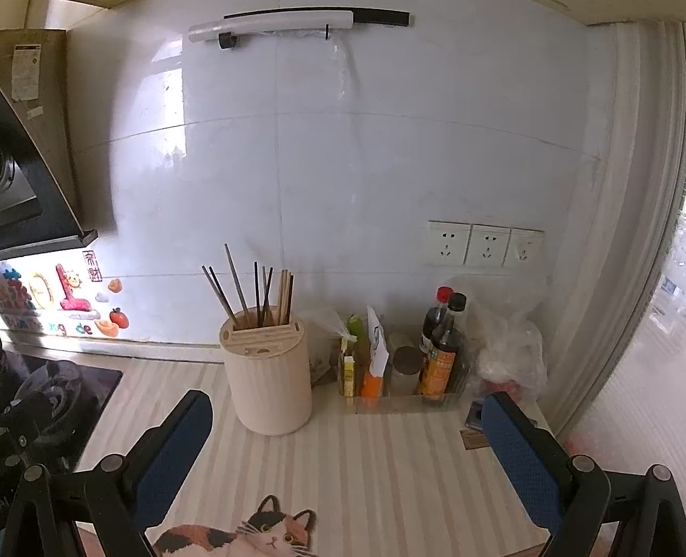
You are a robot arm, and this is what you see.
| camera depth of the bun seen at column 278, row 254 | No bun in this image. |
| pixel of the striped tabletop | column 391, row 475 |
